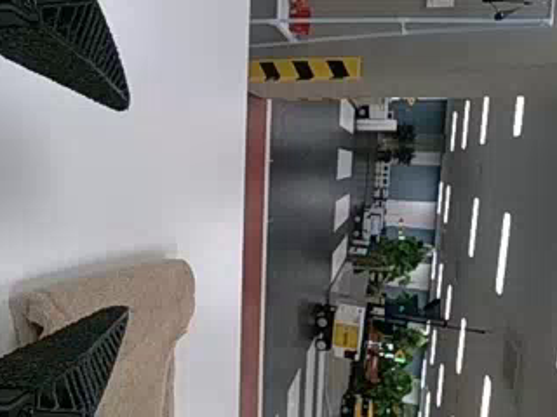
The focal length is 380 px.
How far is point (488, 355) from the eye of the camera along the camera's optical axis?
248.71 inches

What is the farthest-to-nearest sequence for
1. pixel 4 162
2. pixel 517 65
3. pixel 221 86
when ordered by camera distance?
1. pixel 517 65
2. pixel 221 86
3. pixel 4 162

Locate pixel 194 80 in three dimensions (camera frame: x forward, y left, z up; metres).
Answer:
(0.424, 0.095, 0.144)

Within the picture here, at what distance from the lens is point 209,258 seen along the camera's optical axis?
490mm

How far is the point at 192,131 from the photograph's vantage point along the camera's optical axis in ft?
1.407

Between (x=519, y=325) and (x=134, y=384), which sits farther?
(x=519, y=325)

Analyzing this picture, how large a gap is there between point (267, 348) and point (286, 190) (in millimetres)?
1563

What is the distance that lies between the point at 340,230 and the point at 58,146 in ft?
24.530

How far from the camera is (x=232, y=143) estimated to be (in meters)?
0.524

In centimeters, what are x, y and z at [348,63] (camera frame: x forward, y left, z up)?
(194.9, -36.6, 75.6)

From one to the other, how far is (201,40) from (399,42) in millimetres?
1702

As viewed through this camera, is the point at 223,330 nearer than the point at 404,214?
Yes

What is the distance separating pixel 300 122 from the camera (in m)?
4.121

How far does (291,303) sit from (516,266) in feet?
11.042

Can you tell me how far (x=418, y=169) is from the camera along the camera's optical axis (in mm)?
11940

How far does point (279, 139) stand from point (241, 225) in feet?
9.872

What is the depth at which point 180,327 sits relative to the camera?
1.260 ft

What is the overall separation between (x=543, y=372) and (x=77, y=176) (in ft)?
17.037

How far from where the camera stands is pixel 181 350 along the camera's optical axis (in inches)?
17.43

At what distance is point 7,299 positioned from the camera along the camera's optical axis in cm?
24.3

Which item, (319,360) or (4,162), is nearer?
(4,162)

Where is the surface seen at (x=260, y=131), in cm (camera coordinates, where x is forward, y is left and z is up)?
(296.2, 14.3, 60.9)

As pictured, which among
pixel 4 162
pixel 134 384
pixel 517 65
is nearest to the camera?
pixel 4 162
